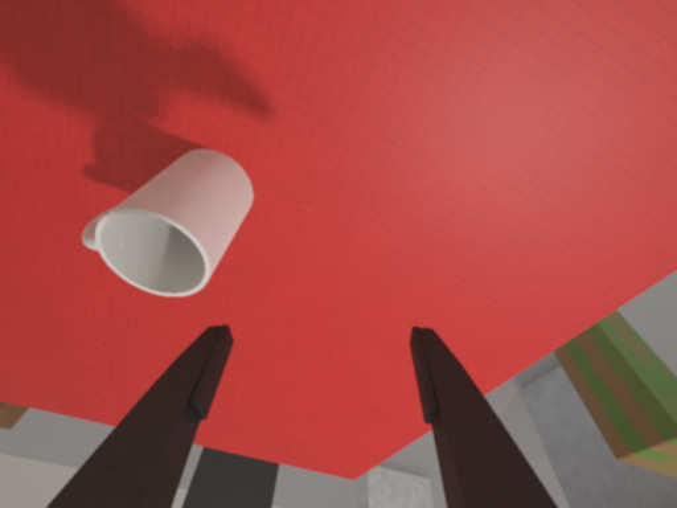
**So is pixel (316, 315) further from the camera than 0.2 m, would you say?
A. Yes
B. No**
A

**What's the distance from my viewpoint to the mug at (189, 204)?
A. 0.06 m
B. 0.19 m
C. 0.33 m
D. 0.10 m**
B

**Guess how far pixel (324, 41) is from the lens.
A. 0.20 m
B. 0.09 m**
A

**What's the camera depth reading for pixel (590, 216)?
A. 0.38 m
B. 0.26 m
C. 0.18 m**
B

**hey which is further back, pixel (398, 203) or pixel (493, 76)
A. pixel (398, 203)
B. pixel (493, 76)**
A

**Distance of pixel (159, 265) from the lens?
A. 0.35 m
B. 0.22 m**
B

